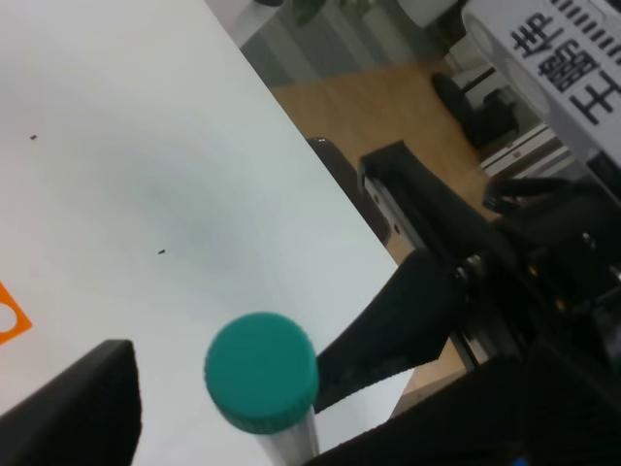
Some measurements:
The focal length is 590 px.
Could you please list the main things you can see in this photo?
I can see a white table, an object with a round green top, part of an orange item, black gripper parts, a white part with dark characters, and a brown floor.
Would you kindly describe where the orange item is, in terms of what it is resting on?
The orange item is on the white tabletop, at the left edge of the view.
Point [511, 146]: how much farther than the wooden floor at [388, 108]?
About 1.02 meters further away.
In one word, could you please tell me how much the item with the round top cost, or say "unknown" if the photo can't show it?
Unknown
